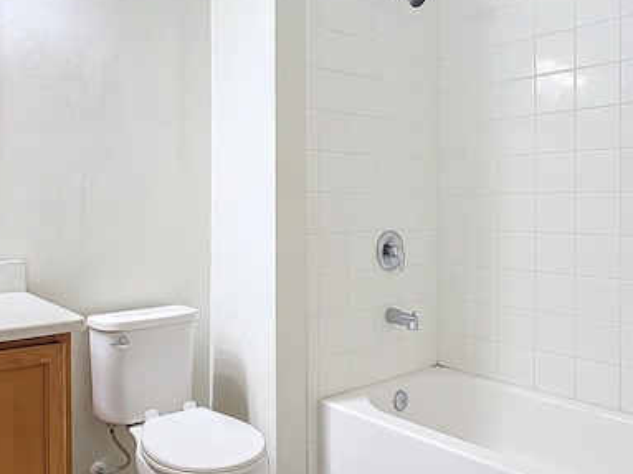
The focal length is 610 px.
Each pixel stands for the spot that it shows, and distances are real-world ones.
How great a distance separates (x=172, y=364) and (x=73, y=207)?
64 cm

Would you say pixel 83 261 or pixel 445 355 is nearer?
pixel 83 261

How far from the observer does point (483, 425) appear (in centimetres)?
252

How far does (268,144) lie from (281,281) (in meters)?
0.48

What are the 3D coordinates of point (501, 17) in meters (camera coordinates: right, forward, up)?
(0.74, 2.48, 0.89)

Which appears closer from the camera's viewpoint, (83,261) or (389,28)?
(83,261)

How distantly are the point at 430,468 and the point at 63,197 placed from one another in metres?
1.47

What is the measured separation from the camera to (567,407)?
7.57 feet

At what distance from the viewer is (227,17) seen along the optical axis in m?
2.31

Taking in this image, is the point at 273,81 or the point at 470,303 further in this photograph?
the point at 470,303

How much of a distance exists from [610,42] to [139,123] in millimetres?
1694

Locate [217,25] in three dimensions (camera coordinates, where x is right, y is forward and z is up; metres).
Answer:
(-0.39, 2.36, 0.84)

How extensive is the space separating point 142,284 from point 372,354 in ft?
3.07

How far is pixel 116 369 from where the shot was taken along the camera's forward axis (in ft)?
6.54

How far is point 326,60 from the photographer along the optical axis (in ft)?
7.37

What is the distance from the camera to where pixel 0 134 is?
189 cm

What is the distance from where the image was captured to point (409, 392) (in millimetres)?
2527

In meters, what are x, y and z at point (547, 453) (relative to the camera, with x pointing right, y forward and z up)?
(0.82, 2.34, -0.77)

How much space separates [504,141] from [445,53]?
19.6 inches

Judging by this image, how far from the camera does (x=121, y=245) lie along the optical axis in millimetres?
2192

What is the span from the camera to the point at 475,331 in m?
2.65
